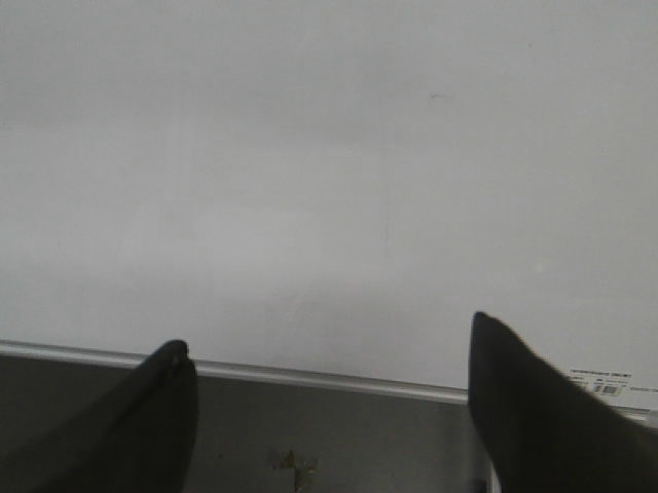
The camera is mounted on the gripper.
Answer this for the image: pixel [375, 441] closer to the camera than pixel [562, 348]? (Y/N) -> N.
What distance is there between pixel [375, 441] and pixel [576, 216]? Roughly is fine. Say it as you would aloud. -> Seventy-nine centimetres.
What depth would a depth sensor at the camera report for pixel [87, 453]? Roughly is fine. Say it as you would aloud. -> Seven centimetres.
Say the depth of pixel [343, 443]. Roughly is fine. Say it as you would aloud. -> Ninety-nine centimetres.
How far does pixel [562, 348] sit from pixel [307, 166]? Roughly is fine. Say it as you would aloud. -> Twenty-three centimetres.
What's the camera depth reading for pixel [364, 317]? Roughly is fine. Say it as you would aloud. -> Thirty-eight centimetres.
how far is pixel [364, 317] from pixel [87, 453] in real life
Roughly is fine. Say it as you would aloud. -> Thirty-two centimetres.
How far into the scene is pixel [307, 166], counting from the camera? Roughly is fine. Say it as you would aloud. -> Thirty-two centimetres.
